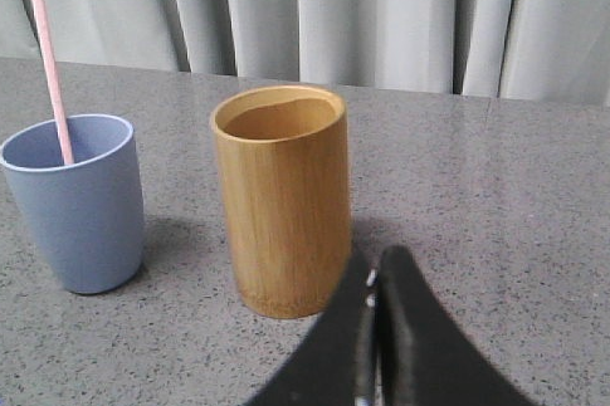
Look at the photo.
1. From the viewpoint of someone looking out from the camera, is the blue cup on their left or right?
left
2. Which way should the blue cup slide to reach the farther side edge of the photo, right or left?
right
